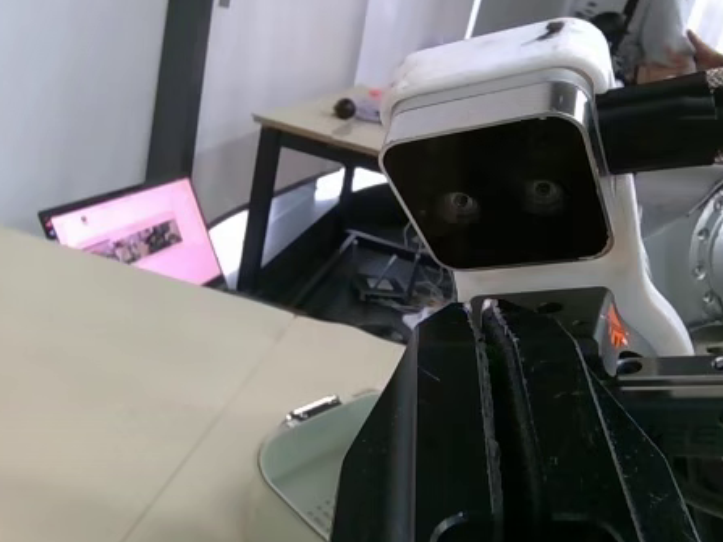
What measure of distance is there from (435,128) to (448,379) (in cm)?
5.8

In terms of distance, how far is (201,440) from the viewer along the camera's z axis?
19.02 inches

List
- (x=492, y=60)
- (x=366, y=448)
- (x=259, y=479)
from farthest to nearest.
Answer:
(x=259, y=479) > (x=492, y=60) > (x=366, y=448)

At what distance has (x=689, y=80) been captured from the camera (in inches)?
4.35

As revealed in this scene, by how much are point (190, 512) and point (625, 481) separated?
0.408 m

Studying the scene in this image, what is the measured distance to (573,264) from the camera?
0.439ft

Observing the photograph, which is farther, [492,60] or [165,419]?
[165,419]

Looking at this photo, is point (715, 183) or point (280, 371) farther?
point (280, 371)

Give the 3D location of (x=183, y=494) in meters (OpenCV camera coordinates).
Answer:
(-0.117, 0.148, 0.433)

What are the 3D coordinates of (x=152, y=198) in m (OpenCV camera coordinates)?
(-0.319, -0.113, 1.017)

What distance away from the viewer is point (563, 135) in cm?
10.6

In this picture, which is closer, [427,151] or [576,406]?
[576,406]

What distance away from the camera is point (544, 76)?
10.8 centimetres

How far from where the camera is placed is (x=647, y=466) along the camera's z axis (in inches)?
2.38

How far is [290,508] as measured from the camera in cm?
33.5

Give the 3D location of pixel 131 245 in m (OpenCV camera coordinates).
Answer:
(-0.335, -0.039, 0.972)

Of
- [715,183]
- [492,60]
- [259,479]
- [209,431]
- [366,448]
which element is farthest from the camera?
[209,431]

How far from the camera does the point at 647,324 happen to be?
142 millimetres

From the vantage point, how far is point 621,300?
138 millimetres

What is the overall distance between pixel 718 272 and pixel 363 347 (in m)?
0.478
